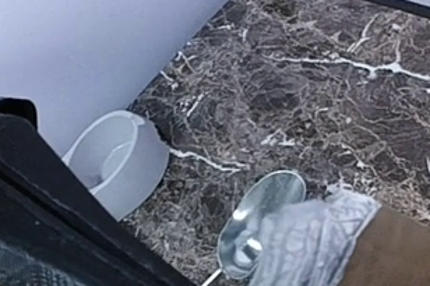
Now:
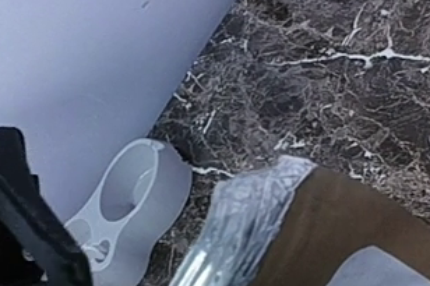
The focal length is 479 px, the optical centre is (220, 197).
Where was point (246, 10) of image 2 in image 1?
[250, 0]
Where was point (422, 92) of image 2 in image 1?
[425, 112]
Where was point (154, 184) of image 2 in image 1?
[128, 160]
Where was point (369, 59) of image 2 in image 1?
[374, 70]
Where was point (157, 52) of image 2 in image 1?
[151, 25]
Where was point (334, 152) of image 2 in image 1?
[325, 157]
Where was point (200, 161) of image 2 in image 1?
[179, 143]
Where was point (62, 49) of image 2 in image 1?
[55, 4]
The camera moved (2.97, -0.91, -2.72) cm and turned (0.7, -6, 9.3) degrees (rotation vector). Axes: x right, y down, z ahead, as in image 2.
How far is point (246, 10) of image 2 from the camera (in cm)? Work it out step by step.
In image 1: (250, 0)
Lens distortion: too large to triangulate
Depth ≈ 74.1 cm
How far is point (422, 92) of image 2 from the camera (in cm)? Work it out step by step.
In image 1: (425, 112)
Lens distortion: too large to triangulate
Depth ≈ 45.6 cm
